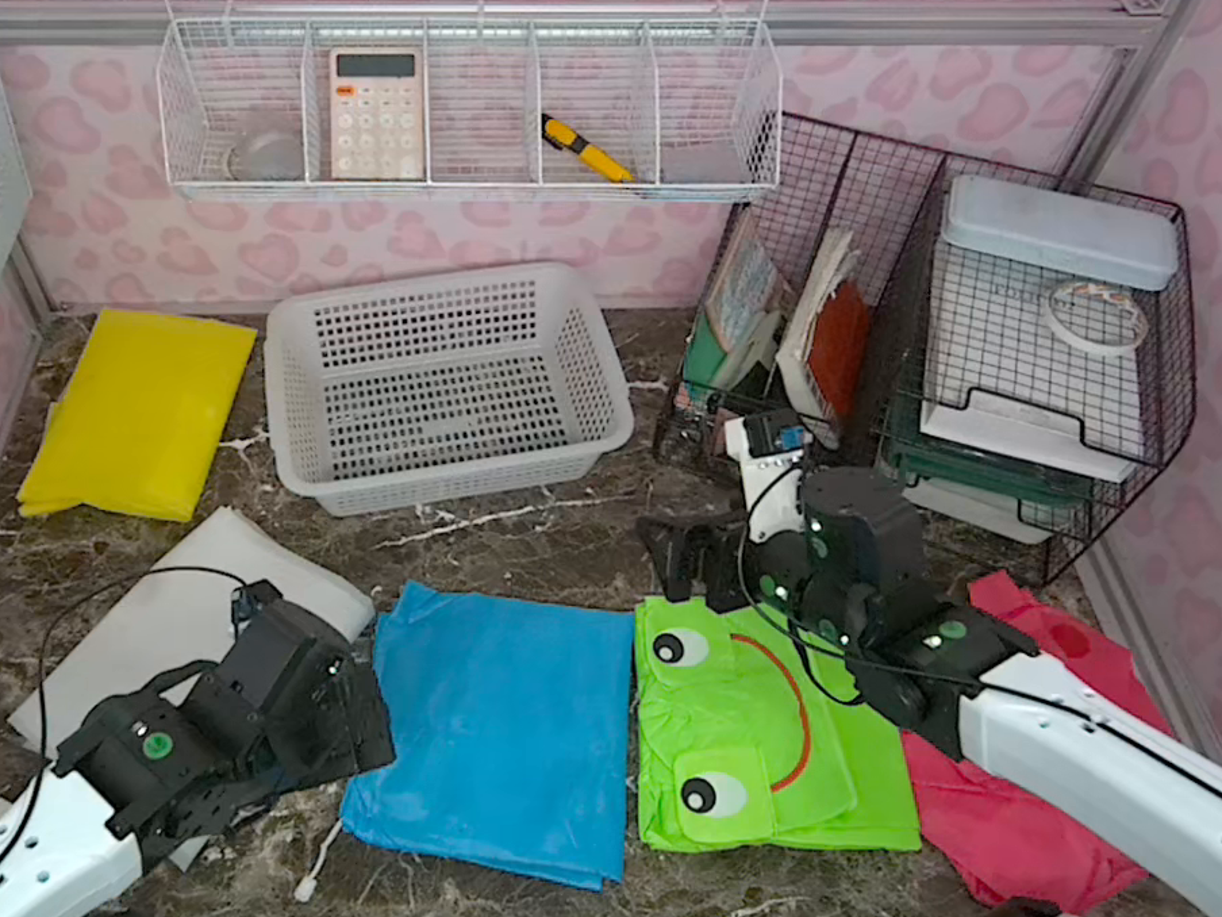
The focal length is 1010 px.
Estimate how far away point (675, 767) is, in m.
0.860
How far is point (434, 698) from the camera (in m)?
0.887
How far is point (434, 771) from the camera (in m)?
0.853
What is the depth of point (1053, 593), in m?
0.978
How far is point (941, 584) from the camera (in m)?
0.992
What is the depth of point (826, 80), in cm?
105.3
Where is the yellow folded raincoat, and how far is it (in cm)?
(139, 426), 111.8 cm
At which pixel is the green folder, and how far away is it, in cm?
(707, 359), 112.0 cm
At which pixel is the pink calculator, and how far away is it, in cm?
(376, 96), 95.3 cm
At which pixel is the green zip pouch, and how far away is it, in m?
(903, 457), 0.959 m
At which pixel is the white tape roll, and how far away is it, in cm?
(1067, 290), 94.9 cm
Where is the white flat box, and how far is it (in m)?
(1037, 373), 0.890 m
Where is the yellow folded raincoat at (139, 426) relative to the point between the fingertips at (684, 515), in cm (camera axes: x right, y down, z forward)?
-54.3, -6.3, 28.2
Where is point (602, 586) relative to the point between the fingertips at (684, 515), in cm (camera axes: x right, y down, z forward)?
-4.8, 8.9, 15.8
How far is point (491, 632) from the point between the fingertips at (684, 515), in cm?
21.6
